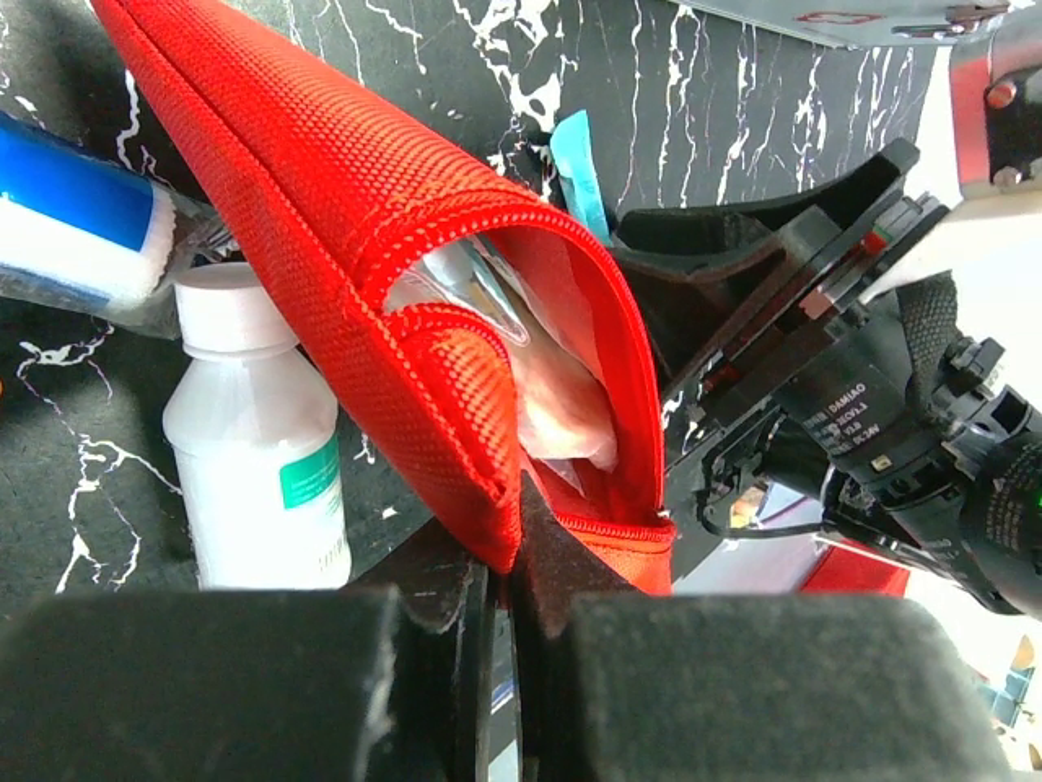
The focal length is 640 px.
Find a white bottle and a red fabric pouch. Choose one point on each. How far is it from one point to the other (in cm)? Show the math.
White bottle: pixel (251, 411), depth ≈ 16.1 cm
Red fabric pouch: pixel (331, 186), depth ≈ 9.4 cm
Gap in the image plane ≈ 5.2 cm
Depth gap = 16.1 − 9.4 = 6.7 cm
Straight-line distance = √(gap in the image plane² + depth gap²) = √(5.2² + 6.7²) = 8.5 cm
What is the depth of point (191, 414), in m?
0.16
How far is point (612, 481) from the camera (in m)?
0.17
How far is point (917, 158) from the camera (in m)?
0.21
